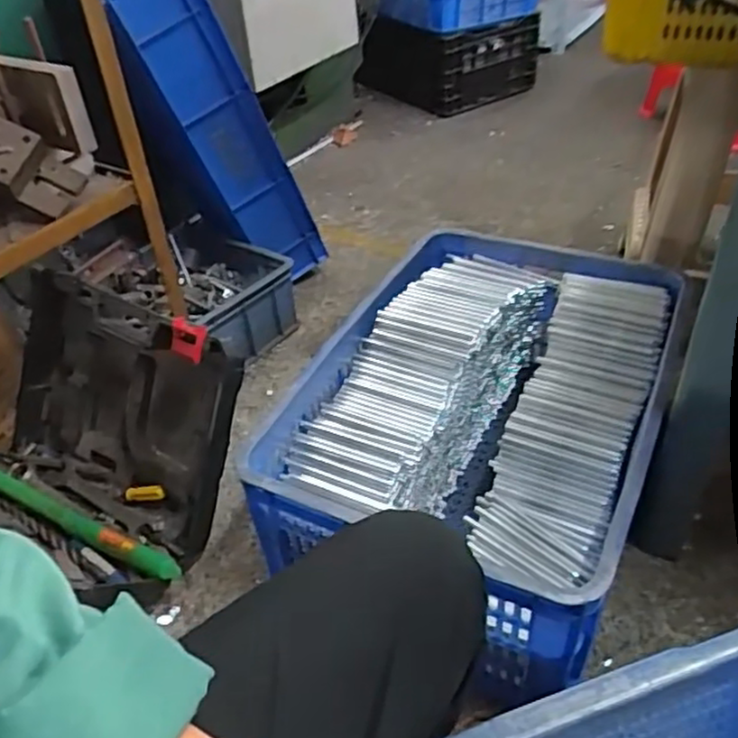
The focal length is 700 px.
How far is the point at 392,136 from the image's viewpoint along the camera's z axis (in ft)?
6.45

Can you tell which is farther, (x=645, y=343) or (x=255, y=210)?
(x=255, y=210)

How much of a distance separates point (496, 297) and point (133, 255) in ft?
2.23

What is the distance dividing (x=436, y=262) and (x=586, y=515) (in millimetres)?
470

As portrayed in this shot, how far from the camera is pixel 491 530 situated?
0.86 metres

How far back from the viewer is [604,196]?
66.84 inches

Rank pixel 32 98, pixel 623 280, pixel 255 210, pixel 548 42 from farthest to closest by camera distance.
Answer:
pixel 548 42 → pixel 255 210 → pixel 623 280 → pixel 32 98

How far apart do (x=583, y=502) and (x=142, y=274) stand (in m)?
0.85

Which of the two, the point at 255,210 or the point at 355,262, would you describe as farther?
the point at 355,262

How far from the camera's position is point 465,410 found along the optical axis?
3.294ft

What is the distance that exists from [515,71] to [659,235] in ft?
3.69

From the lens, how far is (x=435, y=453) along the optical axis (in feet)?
3.03

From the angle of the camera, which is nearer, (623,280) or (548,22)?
(623,280)

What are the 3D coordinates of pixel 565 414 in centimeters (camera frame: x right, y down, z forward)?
(25.6, 6.0, 91.2)

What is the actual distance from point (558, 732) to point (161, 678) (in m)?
0.26

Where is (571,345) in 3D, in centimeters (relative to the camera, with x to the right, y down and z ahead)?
(28.3, -3.2, 97.6)

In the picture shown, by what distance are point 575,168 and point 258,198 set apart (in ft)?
3.04

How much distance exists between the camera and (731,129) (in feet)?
3.20

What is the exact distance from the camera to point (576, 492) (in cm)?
85.8

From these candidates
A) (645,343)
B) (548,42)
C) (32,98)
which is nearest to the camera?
(32,98)

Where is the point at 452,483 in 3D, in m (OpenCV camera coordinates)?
(0.121, 0.165, 1.010)

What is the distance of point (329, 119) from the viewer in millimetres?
1964

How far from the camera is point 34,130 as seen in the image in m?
0.87
